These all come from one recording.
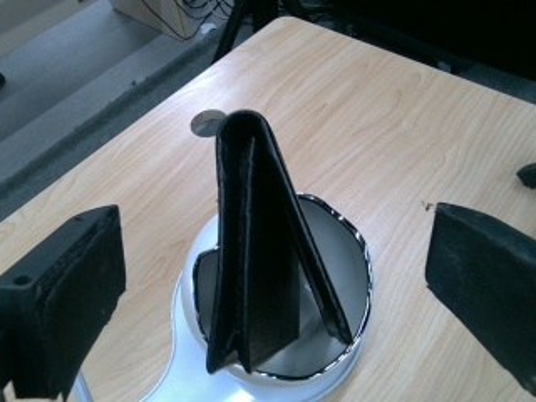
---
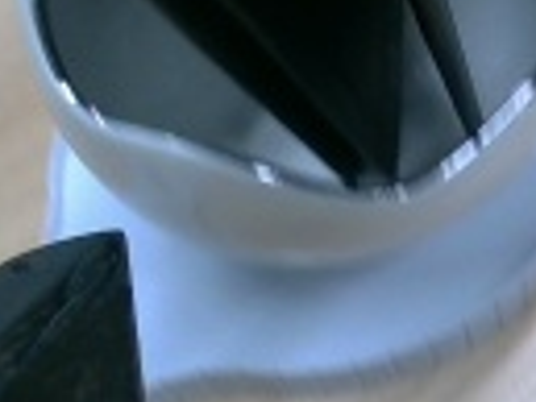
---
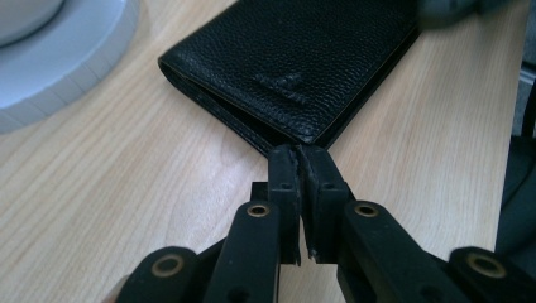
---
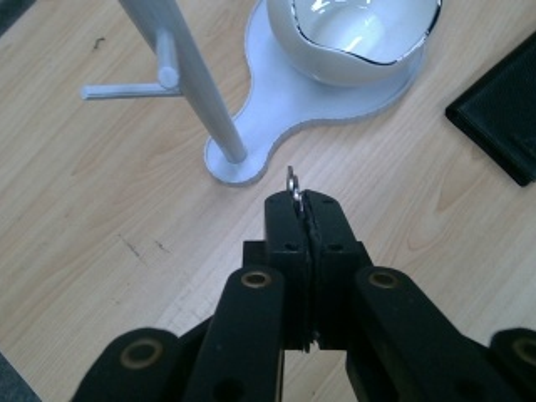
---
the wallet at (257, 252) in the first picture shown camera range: 135 mm
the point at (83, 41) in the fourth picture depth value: 381 mm
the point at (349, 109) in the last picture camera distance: 327 mm
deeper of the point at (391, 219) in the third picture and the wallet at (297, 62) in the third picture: The wallet at (297, 62) in the third picture
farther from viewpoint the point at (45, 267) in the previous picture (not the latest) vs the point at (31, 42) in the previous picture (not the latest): The point at (31, 42) in the previous picture (not the latest)
